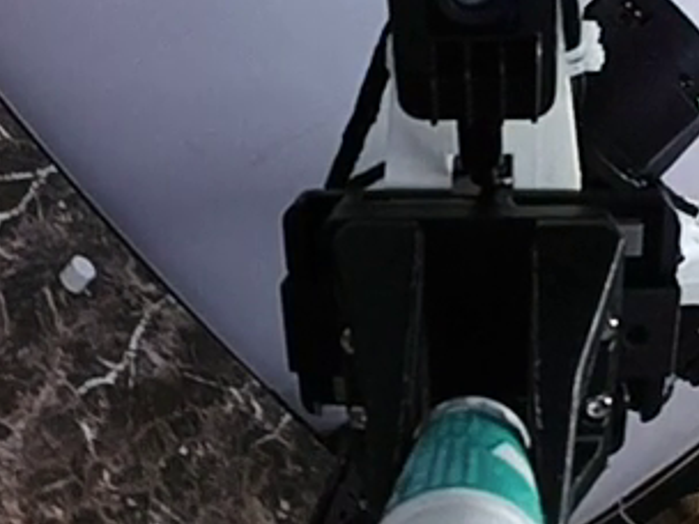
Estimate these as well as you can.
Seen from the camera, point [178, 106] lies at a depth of 80 cm.
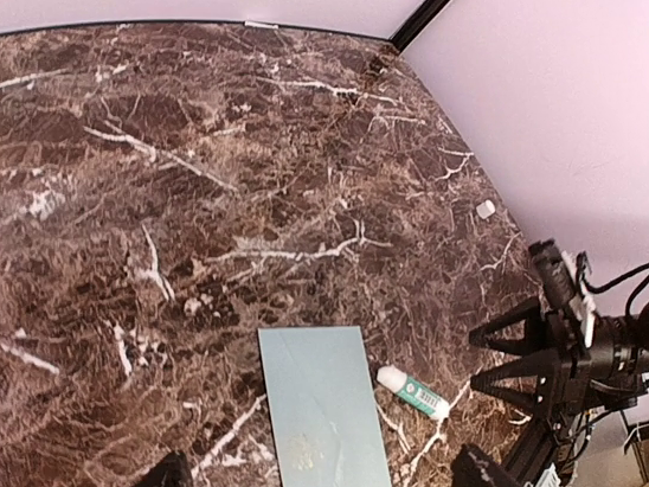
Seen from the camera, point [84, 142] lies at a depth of 33 cm.
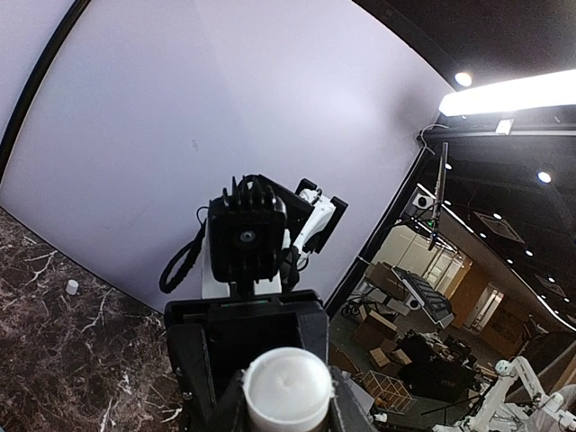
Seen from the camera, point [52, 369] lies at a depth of 35 cm.
